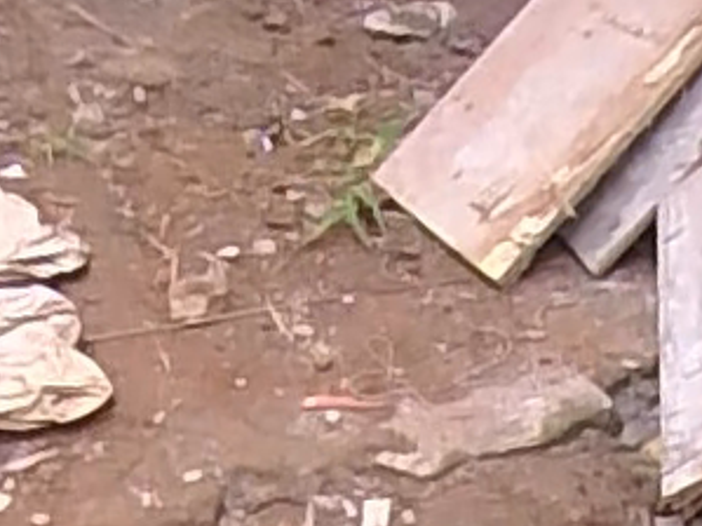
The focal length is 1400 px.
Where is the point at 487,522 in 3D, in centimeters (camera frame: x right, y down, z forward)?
(10.4, 19.8, 106.8)

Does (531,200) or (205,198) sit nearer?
(531,200)

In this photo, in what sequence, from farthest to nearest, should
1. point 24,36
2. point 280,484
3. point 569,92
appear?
point 24,36
point 569,92
point 280,484

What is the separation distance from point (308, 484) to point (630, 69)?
56.5 cm

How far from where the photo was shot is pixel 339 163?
1.556 m

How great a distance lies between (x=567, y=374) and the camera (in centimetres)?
120.3

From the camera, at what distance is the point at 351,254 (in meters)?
1.382

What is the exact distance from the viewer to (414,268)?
136.5cm

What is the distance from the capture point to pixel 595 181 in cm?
133.2

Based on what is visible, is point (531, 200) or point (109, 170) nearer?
point (531, 200)

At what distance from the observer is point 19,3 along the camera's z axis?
6.546 feet

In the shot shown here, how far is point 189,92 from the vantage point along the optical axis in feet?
5.560

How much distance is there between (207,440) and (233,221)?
0.352 metres

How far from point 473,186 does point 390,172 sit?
122 mm

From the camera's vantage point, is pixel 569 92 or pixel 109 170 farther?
pixel 109 170

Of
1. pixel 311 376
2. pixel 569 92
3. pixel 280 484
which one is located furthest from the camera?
pixel 569 92

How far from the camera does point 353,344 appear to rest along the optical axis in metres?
1.261

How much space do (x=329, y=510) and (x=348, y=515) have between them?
15 mm

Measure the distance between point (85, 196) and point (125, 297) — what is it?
210mm

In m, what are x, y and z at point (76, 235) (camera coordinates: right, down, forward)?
(-0.270, -0.027, 1.376)

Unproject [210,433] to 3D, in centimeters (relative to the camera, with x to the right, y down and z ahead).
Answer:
(-11.5, 13.9, 115.2)

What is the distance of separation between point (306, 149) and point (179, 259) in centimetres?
27.4

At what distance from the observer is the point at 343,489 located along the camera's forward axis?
109.6 centimetres
